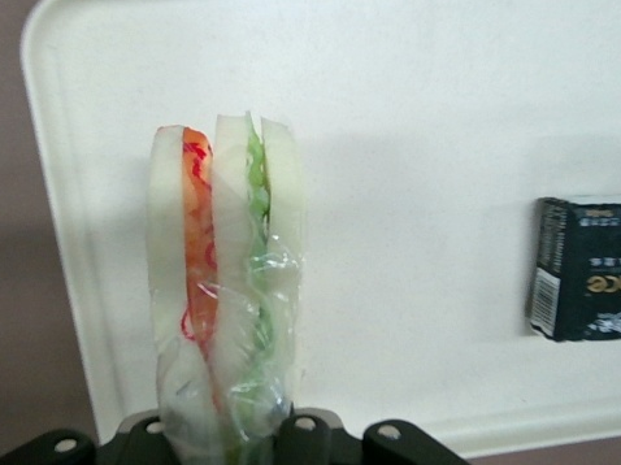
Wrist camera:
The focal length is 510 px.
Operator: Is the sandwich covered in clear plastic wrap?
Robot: Yes, there is shiny clear wrap around the sandwich.
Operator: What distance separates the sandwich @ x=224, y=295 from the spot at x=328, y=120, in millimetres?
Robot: approx. 143 mm
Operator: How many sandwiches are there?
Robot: Just one
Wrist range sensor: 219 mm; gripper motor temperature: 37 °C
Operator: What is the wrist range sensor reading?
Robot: The wrist range sensor reads 219 mm.
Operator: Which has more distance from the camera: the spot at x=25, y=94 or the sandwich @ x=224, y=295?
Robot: the spot at x=25, y=94
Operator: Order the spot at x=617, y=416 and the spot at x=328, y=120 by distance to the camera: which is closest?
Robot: the spot at x=328, y=120
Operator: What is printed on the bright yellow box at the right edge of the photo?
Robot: The box at the right edge isn't bright yellow; it is dark, nearly black, with light lettering and a barcode.
